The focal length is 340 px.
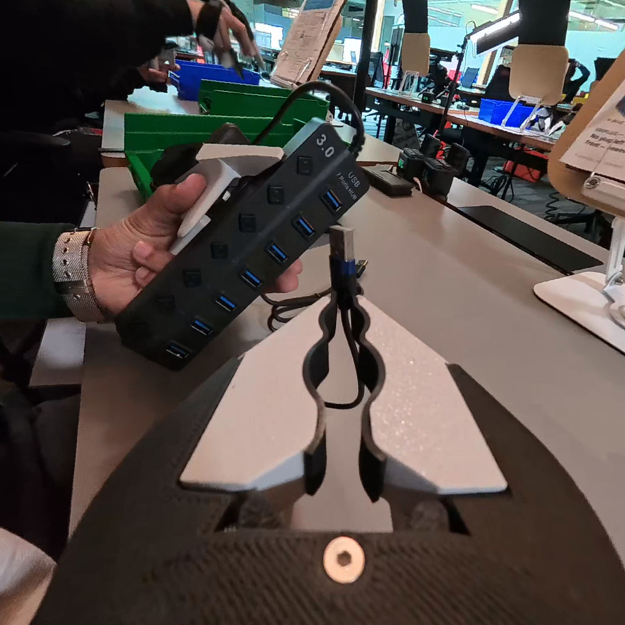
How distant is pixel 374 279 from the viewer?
16.15 inches

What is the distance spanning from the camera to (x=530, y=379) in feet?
0.943

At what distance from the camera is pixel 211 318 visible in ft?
0.702

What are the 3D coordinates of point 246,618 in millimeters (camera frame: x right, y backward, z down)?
(-8, -44, 40)

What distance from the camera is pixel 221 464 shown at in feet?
0.224

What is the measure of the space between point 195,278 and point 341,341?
0.511 feet

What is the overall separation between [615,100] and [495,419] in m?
0.429

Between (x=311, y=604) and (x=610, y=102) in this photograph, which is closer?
(x=311, y=604)

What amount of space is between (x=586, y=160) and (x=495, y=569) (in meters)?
0.425

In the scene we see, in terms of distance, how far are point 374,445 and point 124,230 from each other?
0.789 ft

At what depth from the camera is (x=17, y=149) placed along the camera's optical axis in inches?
32.63

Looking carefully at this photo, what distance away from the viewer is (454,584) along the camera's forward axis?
0.044m

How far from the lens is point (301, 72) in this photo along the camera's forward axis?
3.646ft

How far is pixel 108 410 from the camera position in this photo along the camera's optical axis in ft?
0.808

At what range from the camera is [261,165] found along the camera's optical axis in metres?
0.187

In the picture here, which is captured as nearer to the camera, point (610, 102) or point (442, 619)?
point (442, 619)

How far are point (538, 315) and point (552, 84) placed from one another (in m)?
1.861

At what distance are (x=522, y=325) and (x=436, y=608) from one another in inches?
15.08

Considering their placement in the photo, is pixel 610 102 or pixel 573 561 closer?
pixel 573 561

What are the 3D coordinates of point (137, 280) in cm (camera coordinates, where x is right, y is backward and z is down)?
(-12.2, -25.7, -2.1)

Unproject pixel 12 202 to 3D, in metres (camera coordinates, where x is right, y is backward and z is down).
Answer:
(-0.718, -0.918, -0.262)
